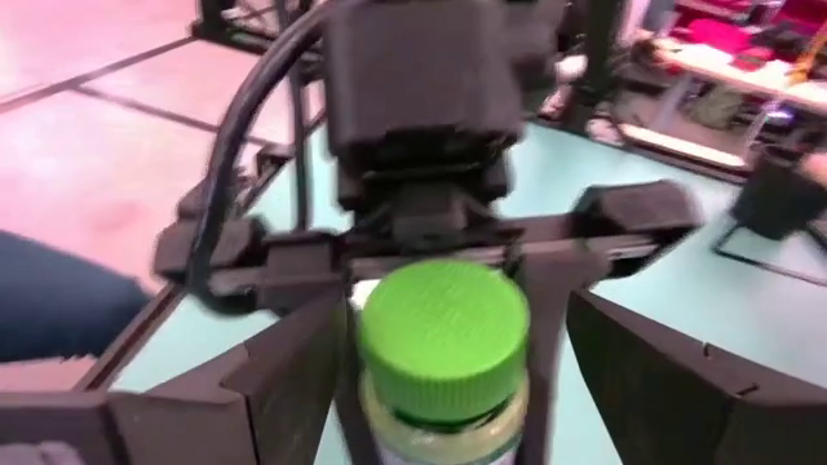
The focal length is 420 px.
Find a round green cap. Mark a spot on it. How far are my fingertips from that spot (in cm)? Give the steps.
Where the fingertips would meet: pixel (455, 304), depth ≈ 10.9 cm
Round green cap: pixel (443, 324), depth ≈ 10.2 cm
Ahead = object depth − fingertip depth = 10.2 − 10.9 = -0.7 cm
Right of the fingertips ≈ -0.4 cm
Down from the fingertips ≈ 0.4 cm
Total distance = √(ahead² + right² + down²) = √((-0.7)² + (-0.4)² + 0.4²) = 0.9 cm
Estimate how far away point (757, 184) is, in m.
0.565
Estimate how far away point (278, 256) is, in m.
0.138
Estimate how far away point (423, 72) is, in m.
0.100
